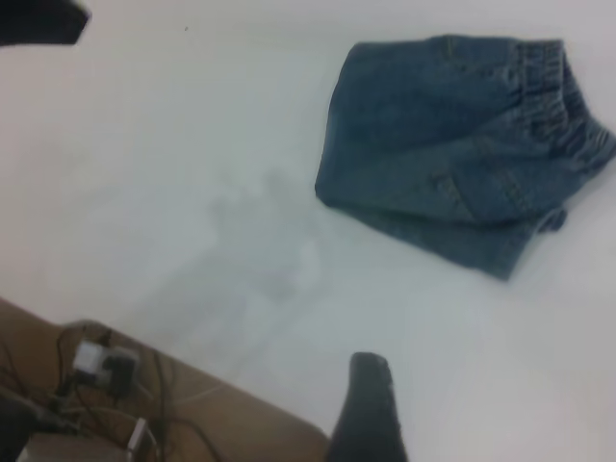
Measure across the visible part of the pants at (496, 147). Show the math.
True size ≈ 30.4 cm
Opposite edges: (334, 88), (588, 181)
Apparent size = √((588 - 334)² + (181 - 88)²) = 270 px
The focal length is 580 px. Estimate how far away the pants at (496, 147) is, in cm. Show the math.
Distance = focal length · true size / apparent size = 580 · 30.4 / 270 = 65.3 cm
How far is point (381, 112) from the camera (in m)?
0.68
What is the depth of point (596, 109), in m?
0.62
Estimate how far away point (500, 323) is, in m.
0.57
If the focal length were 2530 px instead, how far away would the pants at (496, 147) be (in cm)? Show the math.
Distance = focal length · true size / apparent size = 2530 · 30.4 / 270 = 284.9 cm
